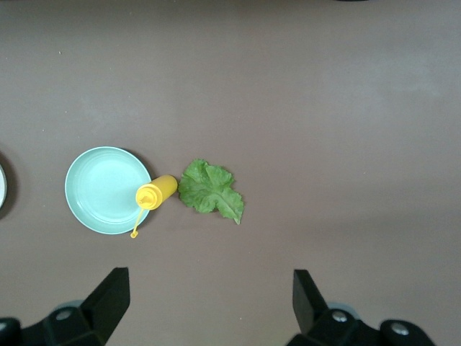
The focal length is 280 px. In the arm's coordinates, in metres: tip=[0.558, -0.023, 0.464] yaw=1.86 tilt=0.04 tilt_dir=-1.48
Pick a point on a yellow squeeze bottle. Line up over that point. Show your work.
Yellow squeeze bottle: at (151, 194)
Going straight down, the gripper lands at: (234, 178)
Offset right in the picture ≈ -0.139 m
Offset up in the picture ≈ -0.009 m
Picture right, in the arm's axes = (cos(yaw), sin(yaw)) = (cos(1.86), sin(1.86)) = (-0.285, 0.958)
Picture up, in the arm's axes = (-sin(yaw), cos(yaw)) = (-0.958, -0.285)
Move = offset right × picture right + offset up × picture up = -0.139 × (-0.285, 0.958) + (-0.009) × (-0.958, -0.285) = (0.048, -0.131) m
Goal = tip + move = (0.558, -0.023) + (0.048, -0.131) = (0.606, -0.154) m
Distance to move = √(0.048² + (-0.131)²) = 0.140 m
Lined up already (within 0.02 m)? 0.140 ≥ 0.02, so no
